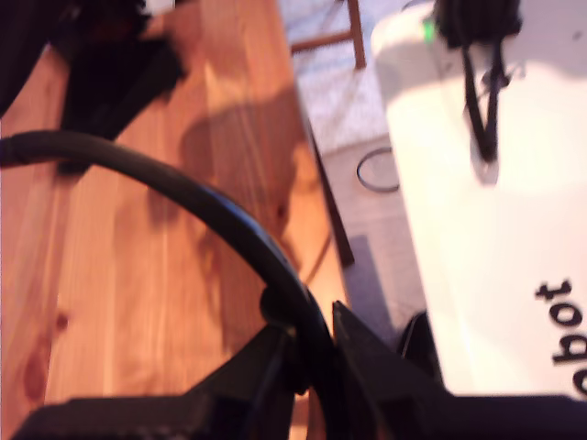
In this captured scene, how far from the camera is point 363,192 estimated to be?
1.20 meters

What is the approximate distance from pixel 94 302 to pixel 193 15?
0.33 m

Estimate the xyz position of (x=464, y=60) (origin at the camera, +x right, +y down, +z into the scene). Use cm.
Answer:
(12.8, -12.8, 32.4)

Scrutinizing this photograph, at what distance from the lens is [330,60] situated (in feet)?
4.73

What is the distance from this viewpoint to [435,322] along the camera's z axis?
0.796 feet

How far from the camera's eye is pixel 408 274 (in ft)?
3.51

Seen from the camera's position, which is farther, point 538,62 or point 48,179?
point 48,179

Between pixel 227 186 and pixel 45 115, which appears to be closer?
pixel 227 186

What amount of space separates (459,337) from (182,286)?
19.3cm

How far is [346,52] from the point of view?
1437 mm

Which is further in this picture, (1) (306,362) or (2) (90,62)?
(2) (90,62)

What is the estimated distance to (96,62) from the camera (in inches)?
6.85

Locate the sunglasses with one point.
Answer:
[212, 206]

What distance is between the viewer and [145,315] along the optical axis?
306mm

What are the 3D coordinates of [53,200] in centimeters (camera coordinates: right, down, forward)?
(-22.8, -2.3, 38.6)

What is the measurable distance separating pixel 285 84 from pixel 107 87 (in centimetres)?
22.9

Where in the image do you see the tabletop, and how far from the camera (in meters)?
(138,276), 0.323 meters

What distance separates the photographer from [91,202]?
0.37 m

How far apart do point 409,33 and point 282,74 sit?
0.12m
